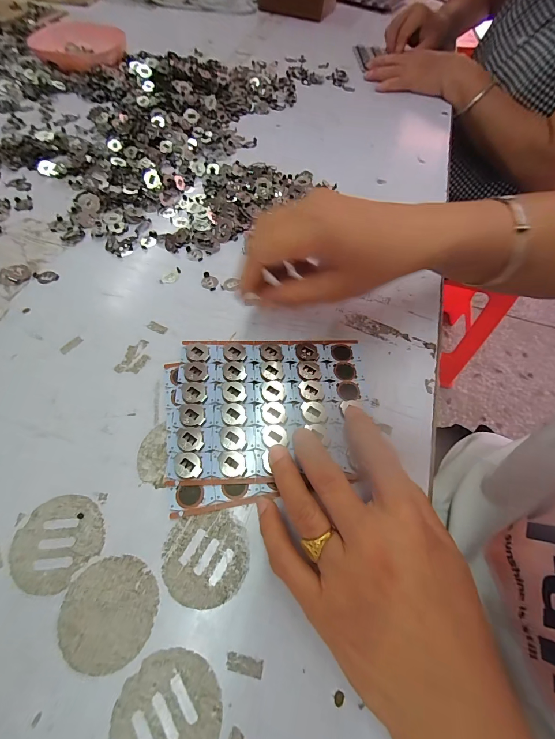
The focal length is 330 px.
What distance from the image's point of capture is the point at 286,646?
0.184 metres

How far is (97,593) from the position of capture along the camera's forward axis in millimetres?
192

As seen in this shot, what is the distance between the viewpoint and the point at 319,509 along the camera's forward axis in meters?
0.183

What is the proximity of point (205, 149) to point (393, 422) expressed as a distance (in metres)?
0.420

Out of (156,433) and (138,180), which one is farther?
(138,180)

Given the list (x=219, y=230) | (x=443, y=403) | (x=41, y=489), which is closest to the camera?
(x=41, y=489)

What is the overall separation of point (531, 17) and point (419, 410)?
737 millimetres

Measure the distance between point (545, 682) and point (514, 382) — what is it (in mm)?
1273

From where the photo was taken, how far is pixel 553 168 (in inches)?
19.57

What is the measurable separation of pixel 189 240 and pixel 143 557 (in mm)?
287

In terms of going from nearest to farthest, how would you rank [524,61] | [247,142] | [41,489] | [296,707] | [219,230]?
[296,707]
[41,489]
[219,230]
[247,142]
[524,61]

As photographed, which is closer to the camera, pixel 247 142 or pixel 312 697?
pixel 312 697

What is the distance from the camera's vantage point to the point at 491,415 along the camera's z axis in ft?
3.674

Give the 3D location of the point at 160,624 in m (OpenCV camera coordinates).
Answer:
(-0.067, 0.146, 0.186)

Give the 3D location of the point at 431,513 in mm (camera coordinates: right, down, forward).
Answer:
(93, 87, 196)

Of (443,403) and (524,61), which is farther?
(443,403)

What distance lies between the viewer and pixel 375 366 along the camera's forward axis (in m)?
0.277

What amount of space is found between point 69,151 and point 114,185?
0.327 feet

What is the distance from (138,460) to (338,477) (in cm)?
14.2

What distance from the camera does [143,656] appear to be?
17.9 cm

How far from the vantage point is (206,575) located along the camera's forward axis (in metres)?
0.199

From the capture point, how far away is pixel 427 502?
0.204 m

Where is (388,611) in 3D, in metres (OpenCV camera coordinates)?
(0.054, 0.117, 0.157)
